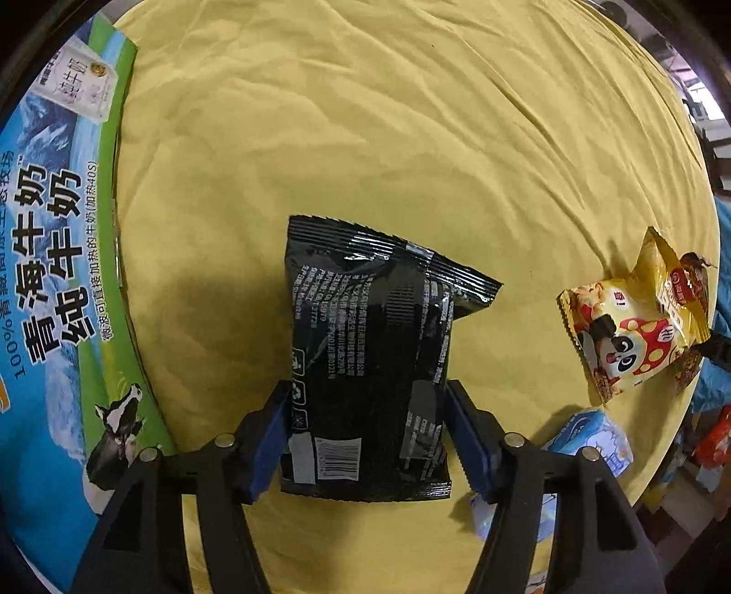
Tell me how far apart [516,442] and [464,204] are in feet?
0.371

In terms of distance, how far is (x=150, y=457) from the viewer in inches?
2.47

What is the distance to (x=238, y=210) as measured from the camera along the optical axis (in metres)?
0.126

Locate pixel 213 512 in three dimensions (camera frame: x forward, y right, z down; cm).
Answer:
(4.8, -3.9, 5.1)

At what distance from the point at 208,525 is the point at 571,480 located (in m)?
0.104

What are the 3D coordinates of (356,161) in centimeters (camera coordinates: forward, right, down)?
(12.7, -0.6, -7.4)

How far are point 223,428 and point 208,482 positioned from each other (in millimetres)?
83

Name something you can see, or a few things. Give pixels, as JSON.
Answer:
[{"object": "yellow cloth", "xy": [365, 136]}, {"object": "yellow panda snack packet", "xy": [635, 329]}, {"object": "black snack packet", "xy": [369, 347]}, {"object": "pale blue packet", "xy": [588, 439]}]

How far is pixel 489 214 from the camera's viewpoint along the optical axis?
0.133 metres

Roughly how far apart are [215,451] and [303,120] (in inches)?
6.14

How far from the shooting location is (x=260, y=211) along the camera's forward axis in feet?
0.416

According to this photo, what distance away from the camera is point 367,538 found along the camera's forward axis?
0.135m

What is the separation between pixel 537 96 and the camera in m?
0.125

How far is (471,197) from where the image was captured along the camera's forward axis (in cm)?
13.2

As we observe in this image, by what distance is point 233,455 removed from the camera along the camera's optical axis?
75mm
